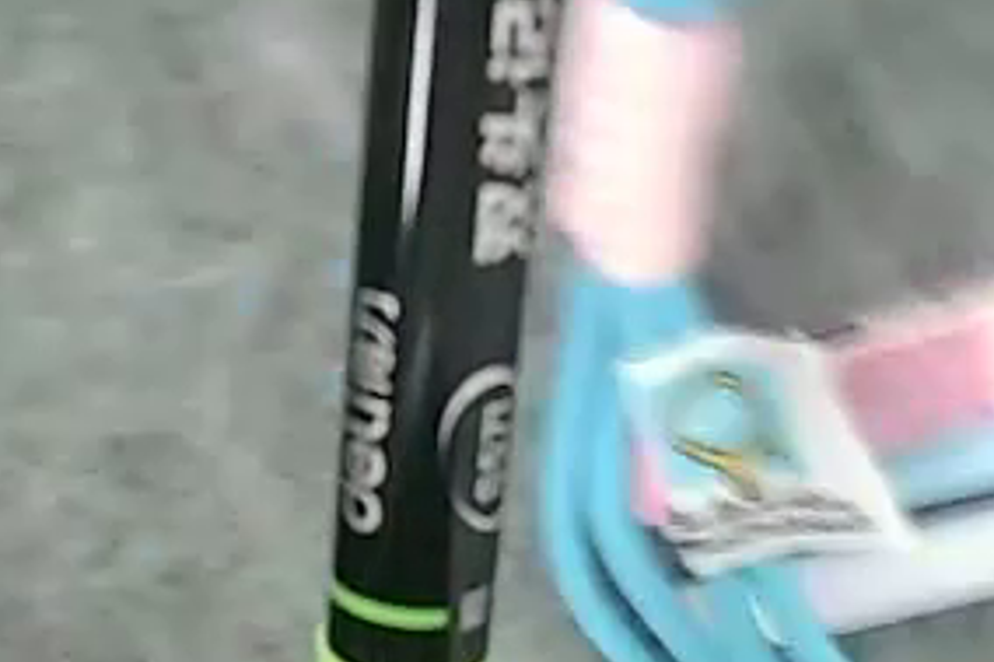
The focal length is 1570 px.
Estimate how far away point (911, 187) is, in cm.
21.2
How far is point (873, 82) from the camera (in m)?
0.207
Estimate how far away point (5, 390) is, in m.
0.212
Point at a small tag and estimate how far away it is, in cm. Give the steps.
Location: (761, 471)
Endpoints: (747, 333), (784, 554)
Size in the image = √((784 - 747)² + (554 - 333)²) = 224 px
True size ≈ 3.1 cm
Distance from the camera = focal length · true size / size in the image = 1570 · 3.1 / 224 = 21.7 cm
